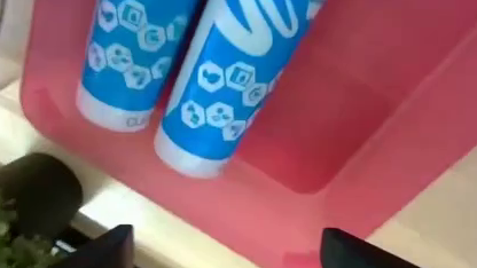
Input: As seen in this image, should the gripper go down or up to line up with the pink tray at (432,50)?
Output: up
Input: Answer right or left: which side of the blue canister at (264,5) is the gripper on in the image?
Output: left
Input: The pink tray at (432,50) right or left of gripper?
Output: right
